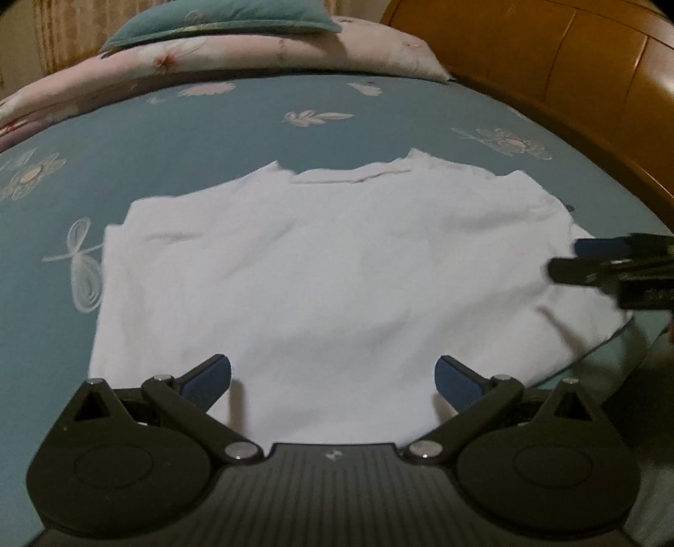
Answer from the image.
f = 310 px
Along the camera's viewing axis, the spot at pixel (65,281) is 19.8 centimeters out.
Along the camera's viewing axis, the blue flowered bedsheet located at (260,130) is 41.9 centimeters out.
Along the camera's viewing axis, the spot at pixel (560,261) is 16.8 centimeters out.
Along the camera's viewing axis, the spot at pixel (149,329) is 16.9 centimeters out.
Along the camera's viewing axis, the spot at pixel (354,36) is 75.5 centimeters out.
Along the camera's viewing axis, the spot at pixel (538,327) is 19.3 centimeters out.
